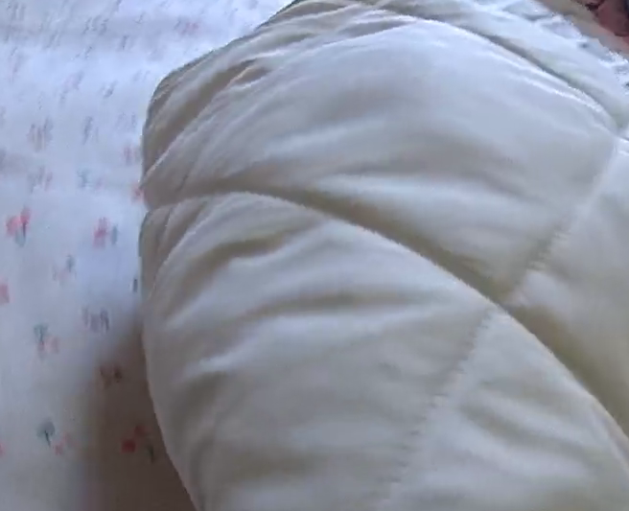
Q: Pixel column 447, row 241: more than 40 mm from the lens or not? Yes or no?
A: yes
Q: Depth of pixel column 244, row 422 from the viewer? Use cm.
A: It's 9.3 cm away.
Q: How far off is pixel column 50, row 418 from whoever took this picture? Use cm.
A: 18.8 cm, roughly.
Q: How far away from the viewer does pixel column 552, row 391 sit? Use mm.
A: It's about 86 mm away.
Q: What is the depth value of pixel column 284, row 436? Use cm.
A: Pixel column 284, row 436 sits about 8.8 cm away.
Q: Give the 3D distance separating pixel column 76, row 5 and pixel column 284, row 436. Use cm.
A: Around 49.1 cm, point to point.
